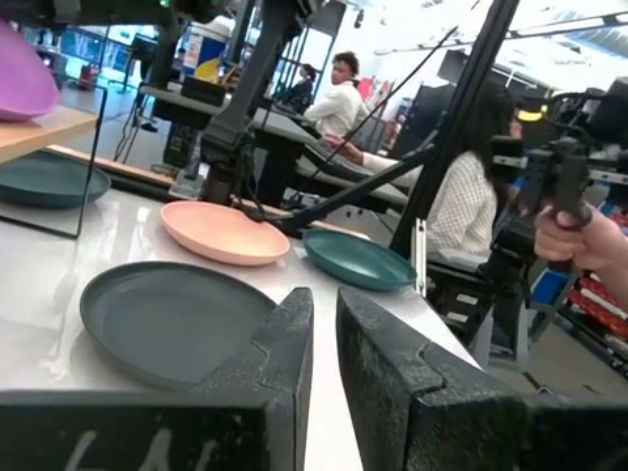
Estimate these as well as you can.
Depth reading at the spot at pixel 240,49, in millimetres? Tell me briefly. Roughly 1134 mm from the viewpoint.
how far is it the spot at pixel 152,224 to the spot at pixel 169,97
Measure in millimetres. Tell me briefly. About 538 mm apart.
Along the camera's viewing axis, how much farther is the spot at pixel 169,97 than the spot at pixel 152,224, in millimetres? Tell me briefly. It's 414 mm farther away.
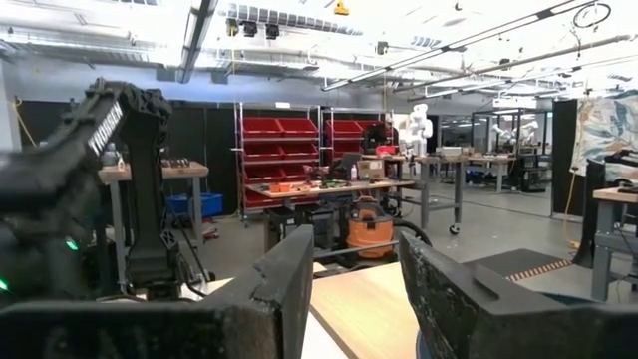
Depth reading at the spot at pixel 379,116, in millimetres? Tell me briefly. Roughly 5316 mm from the viewpoint.
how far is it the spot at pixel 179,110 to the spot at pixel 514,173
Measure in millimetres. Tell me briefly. About 5387 mm apart.
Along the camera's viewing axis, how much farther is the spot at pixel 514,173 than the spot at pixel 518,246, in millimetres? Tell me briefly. It's 2212 mm farther away.
